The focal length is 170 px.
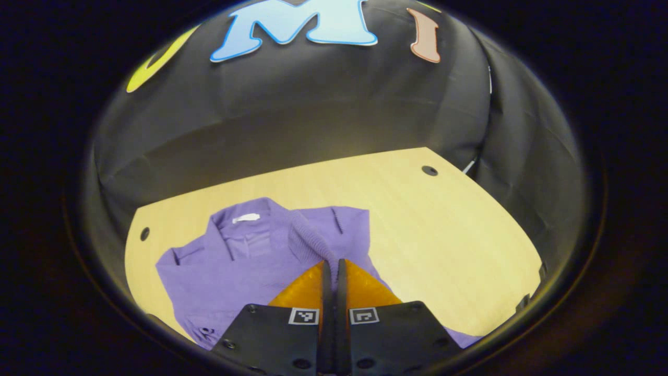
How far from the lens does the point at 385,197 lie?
1.135 feet

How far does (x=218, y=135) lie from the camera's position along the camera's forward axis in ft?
1.02

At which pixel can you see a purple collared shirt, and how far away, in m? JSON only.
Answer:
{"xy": [251, 260], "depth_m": 0.212}

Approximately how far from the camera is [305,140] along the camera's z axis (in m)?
0.40

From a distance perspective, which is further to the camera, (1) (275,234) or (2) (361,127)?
(2) (361,127)

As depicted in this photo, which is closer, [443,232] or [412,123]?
[443,232]

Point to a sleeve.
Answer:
(307, 242)

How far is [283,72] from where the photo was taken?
255 mm

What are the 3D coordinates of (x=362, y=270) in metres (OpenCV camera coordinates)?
(0.023, 0.070, 0.117)

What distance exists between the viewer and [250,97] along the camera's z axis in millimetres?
275

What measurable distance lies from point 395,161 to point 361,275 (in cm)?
42.0

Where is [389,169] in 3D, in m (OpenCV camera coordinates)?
(0.150, -0.071, 0.425)

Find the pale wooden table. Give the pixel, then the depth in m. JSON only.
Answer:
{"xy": [427, 235], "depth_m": 0.264}

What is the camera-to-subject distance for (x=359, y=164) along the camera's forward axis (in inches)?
17.49

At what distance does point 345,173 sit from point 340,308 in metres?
0.37

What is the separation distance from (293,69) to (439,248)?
1.622 ft

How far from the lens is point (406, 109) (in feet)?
1.24

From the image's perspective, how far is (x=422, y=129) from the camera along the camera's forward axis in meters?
0.44

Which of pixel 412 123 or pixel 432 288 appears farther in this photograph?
pixel 412 123

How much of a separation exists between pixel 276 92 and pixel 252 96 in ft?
0.17
